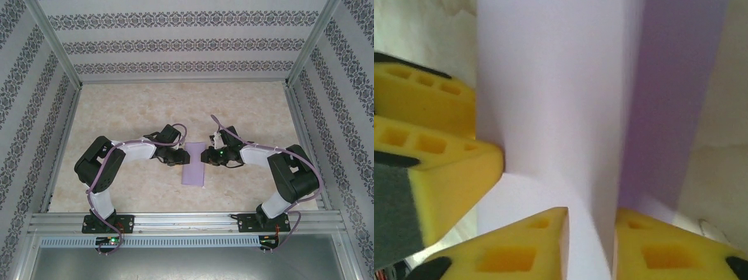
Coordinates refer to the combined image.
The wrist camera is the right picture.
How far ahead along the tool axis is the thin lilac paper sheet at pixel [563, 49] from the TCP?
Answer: 0.031 m.
